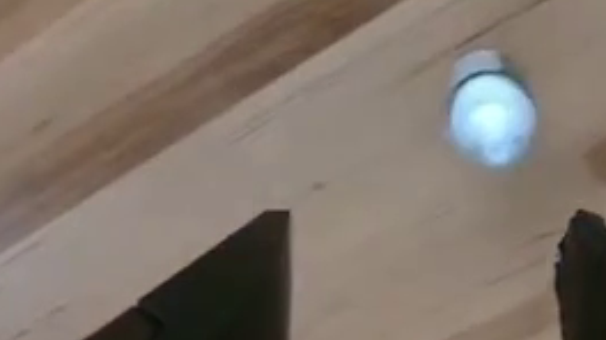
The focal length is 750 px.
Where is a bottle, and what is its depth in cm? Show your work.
Position in the image: (492, 106)
Edge pixels: (451, 109), (535, 109)
Apparent size = 535 - 451 = 84 px
Real size ≈ 1.8 cm
Depth = focal length × real size / apparent size = 750 × 1.8 / 84 = 16.1 cm
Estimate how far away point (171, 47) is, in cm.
19.5
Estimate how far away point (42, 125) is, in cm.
20.5
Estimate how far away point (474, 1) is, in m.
0.185
